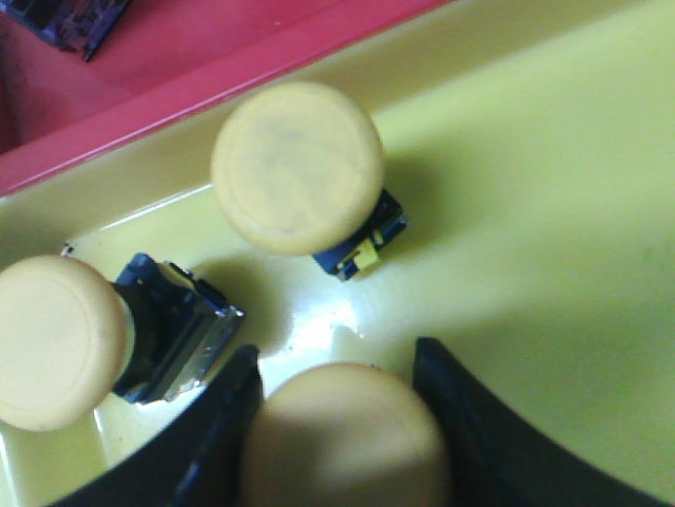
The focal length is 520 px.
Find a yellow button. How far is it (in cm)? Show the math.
Pixel: (299, 171)
Opposite edges: (219, 202), (377, 134)
Size in pixels = √((377 − 219)² + (202 − 134)²) = 172 px
Real size ≈ 3.8 cm
Depth = focal length × real size ÷ size in pixels = 520 × 3.8 ÷ 172 = 11.5 cm
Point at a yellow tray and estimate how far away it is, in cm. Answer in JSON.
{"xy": [523, 113], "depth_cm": 18.1}
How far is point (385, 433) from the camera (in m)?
0.087
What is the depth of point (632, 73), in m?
0.177
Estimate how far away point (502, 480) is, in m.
0.065
